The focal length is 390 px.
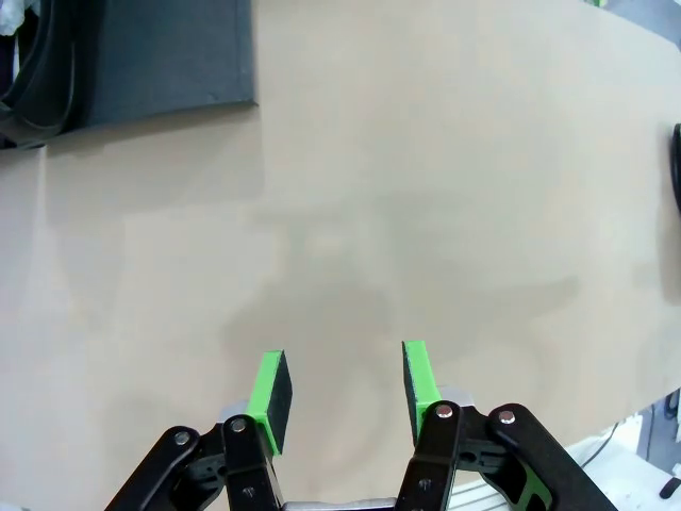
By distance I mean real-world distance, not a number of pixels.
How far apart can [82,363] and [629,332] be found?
2.077ft

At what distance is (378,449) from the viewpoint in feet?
1.147

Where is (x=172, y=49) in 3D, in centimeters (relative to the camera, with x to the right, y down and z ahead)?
(-12.8, -16.0, 24.2)

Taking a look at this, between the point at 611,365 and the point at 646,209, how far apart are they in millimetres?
214

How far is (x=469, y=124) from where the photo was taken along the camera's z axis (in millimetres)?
357

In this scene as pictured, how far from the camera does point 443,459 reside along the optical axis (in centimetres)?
8.0

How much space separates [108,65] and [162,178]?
113mm

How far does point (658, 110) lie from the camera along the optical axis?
16.11 inches

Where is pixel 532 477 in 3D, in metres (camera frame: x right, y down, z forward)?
(0.046, 0.052, 0.075)

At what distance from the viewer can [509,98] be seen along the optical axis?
36.4cm

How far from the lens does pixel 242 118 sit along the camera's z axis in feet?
1.056

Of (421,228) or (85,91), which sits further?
(421,228)

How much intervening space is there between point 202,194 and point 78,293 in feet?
0.503

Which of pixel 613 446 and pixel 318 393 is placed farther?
pixel 613 446

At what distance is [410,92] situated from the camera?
1.135 feet

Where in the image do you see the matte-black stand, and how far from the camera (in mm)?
(161, 59), 242 mm

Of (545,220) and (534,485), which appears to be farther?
(545,220)

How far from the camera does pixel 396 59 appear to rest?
1.125 feet
